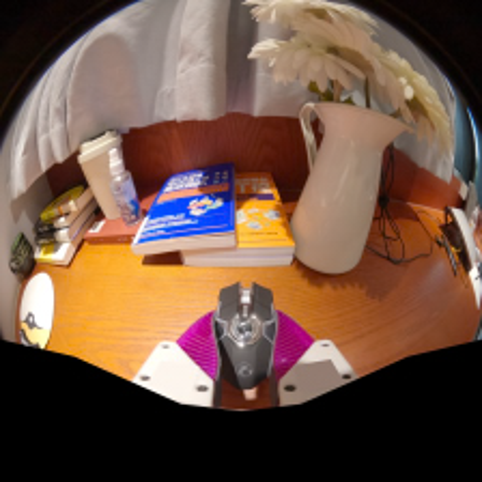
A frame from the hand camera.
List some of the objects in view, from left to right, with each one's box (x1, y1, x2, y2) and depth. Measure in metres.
red book: [84, 194, 157, 243], 0.283 m
clear spray bottle: [110, 148, 142, 226], 0.261 m
blue book: [131, 164, 237, 254], 0.261 m
yellow book: [181, 172, 295, 267], 0.245 m
orange book: [237, 172, 295, 250], 0.276 m
white pitcher vase: [290, 103, 411, 273], 0.199 m

